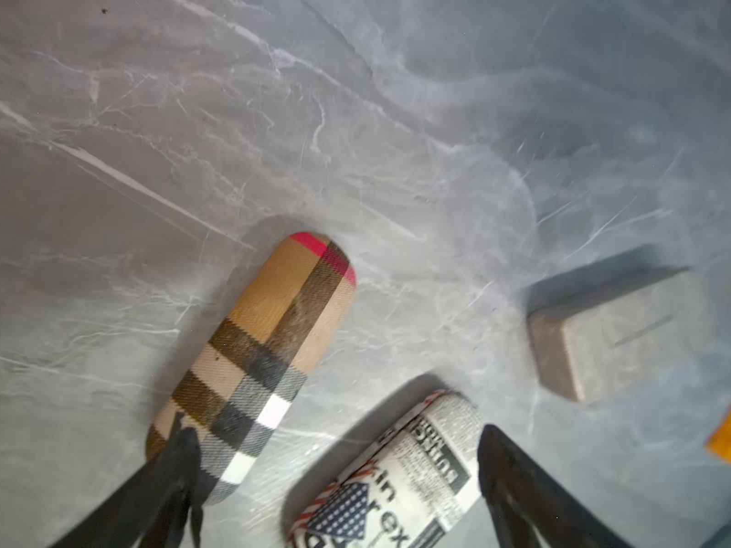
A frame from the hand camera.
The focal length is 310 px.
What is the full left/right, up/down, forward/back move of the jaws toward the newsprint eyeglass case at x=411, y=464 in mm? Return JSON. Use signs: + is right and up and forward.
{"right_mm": 44, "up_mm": -105, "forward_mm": 60}
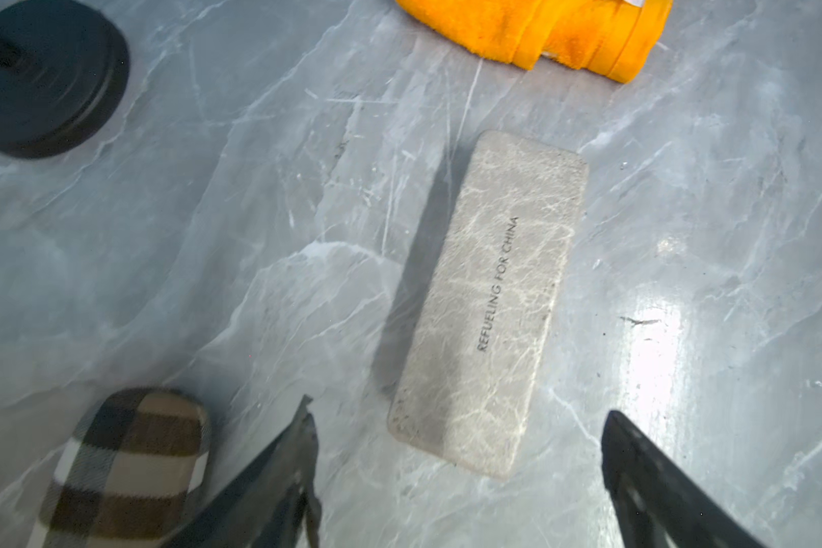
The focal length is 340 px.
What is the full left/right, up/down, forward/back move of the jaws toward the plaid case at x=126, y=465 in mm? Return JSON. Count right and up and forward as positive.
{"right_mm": -158, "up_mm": -74, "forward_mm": 36}
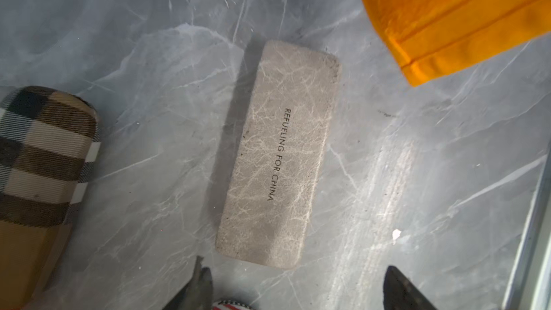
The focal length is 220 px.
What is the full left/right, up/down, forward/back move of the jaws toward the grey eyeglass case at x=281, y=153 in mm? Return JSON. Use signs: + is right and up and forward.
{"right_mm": -15, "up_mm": 10, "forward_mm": 90}
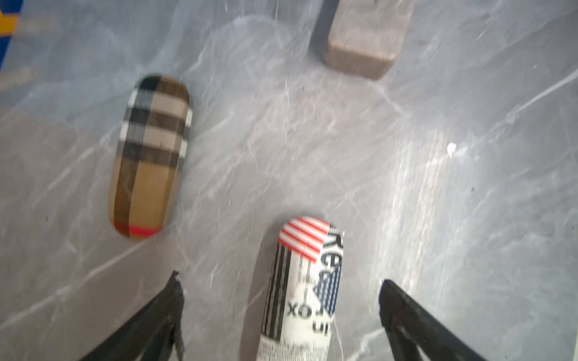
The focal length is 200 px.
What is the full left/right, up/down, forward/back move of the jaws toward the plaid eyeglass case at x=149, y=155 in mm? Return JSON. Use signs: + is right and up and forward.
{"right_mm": -130, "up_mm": 16, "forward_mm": 123}
